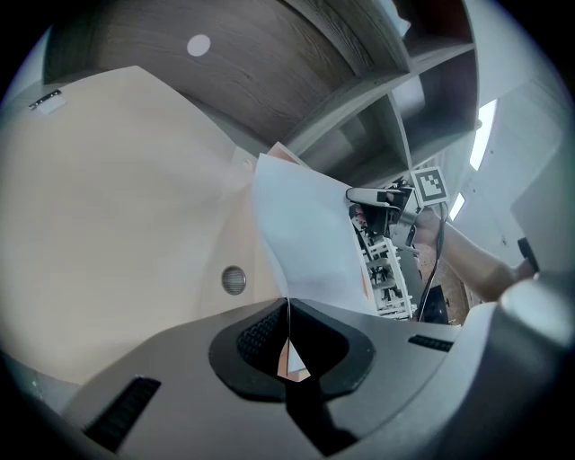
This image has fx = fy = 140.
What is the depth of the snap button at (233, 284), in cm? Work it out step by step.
Actual size ≈ 2.8 cm
Edge pixels: (233, 266), (233, 295)
Size in pixels = 295 - 266 = 29 px
Distance from the camera = focal length * actual size / size in pixels = 140 * 2.8 / 29 = 13.5 cm
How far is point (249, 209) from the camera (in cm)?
17.9
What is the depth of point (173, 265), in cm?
8.9
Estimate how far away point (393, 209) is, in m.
0.225
